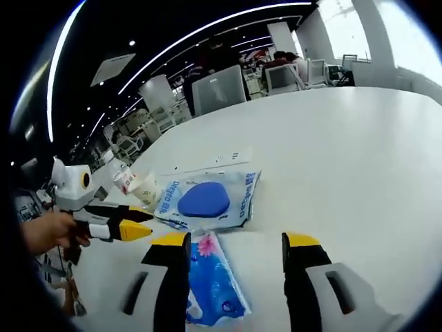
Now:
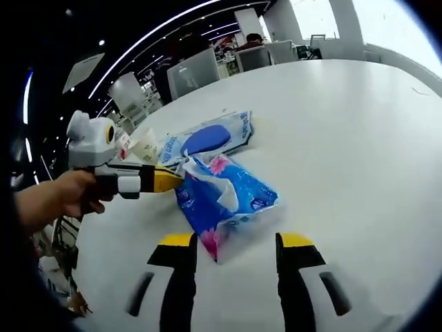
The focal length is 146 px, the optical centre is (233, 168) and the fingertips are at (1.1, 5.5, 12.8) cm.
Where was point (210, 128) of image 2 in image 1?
[211, 186]
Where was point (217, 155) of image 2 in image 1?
[208, 233]
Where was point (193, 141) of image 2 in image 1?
[191, 198]
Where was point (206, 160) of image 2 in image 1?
[197, 232]
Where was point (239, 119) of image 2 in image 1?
[244, 184]
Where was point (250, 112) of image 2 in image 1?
[258, 175]
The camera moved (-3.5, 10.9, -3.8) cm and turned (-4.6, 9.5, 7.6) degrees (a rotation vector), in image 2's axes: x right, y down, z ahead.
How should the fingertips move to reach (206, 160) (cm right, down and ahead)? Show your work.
Same point in image 1: (197, 232)
Lens distortion: too large to triangulate
Depth by eye ≈ 25.6 cm
Right of the camera = (x − centre x) × depth / focal length = (206 − 233) × 25.6 / 146 = -4.7 cm
Down from the camera = (y − centre y) × depth / focal length = (160 − 168) × 25.6 / 146 = -1.4 cm
From the fingertips = (right, down, depth) − fingertips = (-4.7, -1.4, 25.6) − (1.1, 5.5, 12.8) = (-5.8, -6.9, 12.8) cm
Between the fingers? no
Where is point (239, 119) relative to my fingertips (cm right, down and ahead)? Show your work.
Same point in image 1: (244, 184)
Lens distortion: small
With the camera's turn undone = (244, 184) rotated by (4.6, -9.5, -7.6) degrees = (221, 172)
Disparity in y = 172 − 119 = 53 px
Pixels from centre = 172 − 168 = 4 px
Depth = (focal length × move down − pixels from centre × move ahead) / disparity = (146 × 10.9 − 4 × (-3.8)) / 53 = (1591.4 − (-15.2)) / 53 = 1606.6 / 53 = 30.3 cm
Right of the camera ≈ 1.4 cm
Down from the camera ≈ -10.7 cm
From the fingertips = (right, down, depth) − fingertips = (1.4, -10.7, 30.3) − (1.1, 5.5, 12.8) = (0.3, -16.2, 17.5) cm
Between the fingers? no
